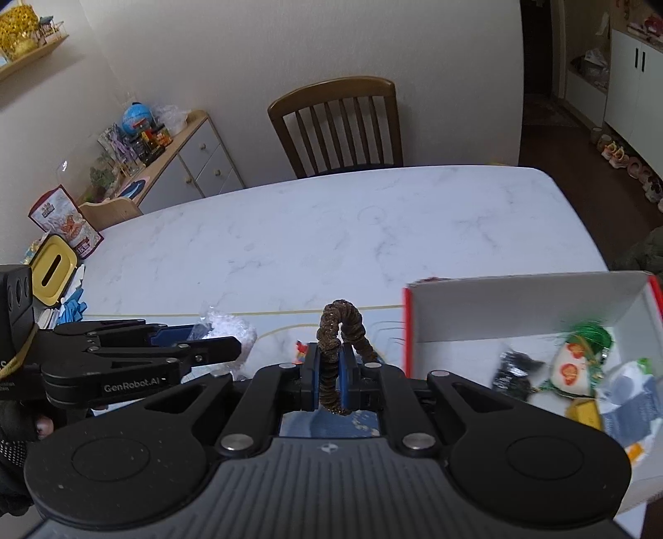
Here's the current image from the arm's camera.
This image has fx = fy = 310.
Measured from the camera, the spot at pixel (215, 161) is 117.8 cm away.
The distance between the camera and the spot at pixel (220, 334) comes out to 23.7 cm.
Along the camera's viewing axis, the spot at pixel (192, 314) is 46.6 cm out.
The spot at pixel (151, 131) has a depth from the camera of 98.2 cm.
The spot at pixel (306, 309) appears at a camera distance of 41.6 cm.
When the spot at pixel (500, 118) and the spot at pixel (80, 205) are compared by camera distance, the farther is the spot at pixel (500, 118).
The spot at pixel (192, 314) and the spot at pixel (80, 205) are 66.8 cm apart.
